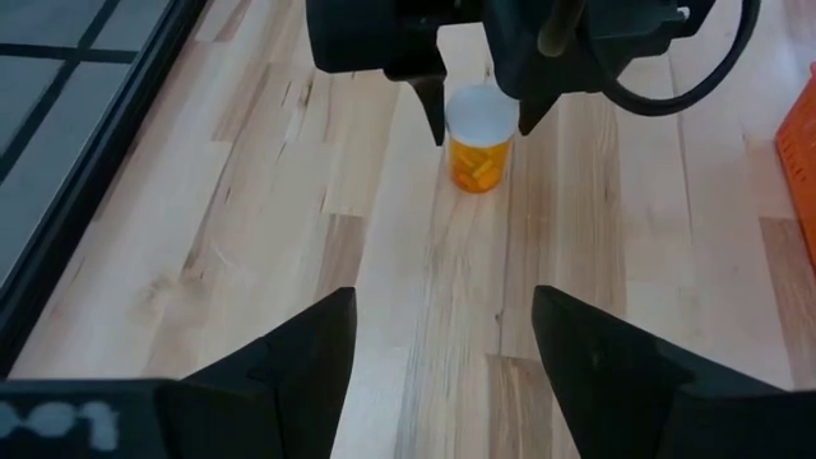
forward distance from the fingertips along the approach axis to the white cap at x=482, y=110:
16.6 cm
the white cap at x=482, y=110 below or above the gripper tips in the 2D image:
above
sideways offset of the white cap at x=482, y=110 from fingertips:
right by 3.3 cm
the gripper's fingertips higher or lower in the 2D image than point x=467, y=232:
lower
